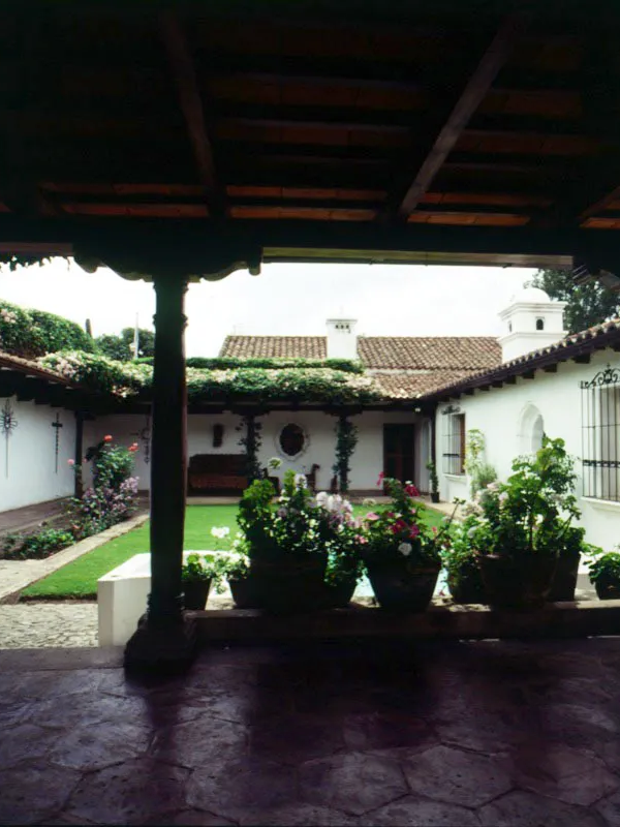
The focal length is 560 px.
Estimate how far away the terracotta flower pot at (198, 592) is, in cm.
379.1
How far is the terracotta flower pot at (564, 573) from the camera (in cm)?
392.0
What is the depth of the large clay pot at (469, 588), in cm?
384.2
